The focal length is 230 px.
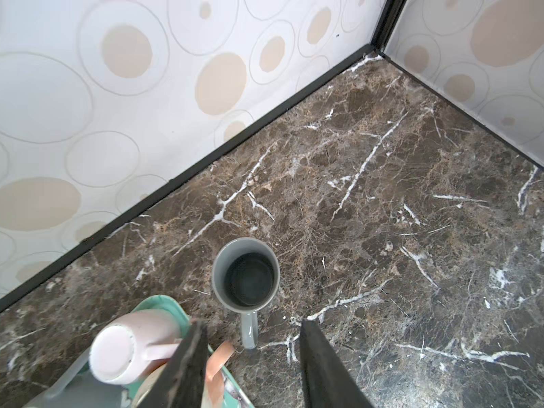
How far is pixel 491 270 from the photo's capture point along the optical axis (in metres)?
0.379

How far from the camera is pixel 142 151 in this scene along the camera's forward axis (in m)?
0.376

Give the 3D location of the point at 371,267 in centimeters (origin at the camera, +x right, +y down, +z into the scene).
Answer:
(15.6, 9.5, 37.9)

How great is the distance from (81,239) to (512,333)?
27.95 inches

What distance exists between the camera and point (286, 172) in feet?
1.442

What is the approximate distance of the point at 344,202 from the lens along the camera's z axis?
41.8cm

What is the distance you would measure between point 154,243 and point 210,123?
0.234m

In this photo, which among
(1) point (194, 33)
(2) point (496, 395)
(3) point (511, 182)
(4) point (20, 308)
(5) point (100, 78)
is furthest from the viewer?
(3) point (511, 182)

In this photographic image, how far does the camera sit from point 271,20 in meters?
0.370

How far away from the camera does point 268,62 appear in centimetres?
42.4

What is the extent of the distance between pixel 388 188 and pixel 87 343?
554mm

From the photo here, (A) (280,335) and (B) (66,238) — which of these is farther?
(B) (66,238)

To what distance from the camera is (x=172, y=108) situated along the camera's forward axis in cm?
35.9

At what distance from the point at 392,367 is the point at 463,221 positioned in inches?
9.85

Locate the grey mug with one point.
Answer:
[245, 272]

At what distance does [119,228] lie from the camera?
1.338 ft

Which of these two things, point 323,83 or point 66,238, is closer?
point 66,238

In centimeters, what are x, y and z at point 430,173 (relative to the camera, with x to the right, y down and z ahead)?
(28.4, -5.2, 43.8)
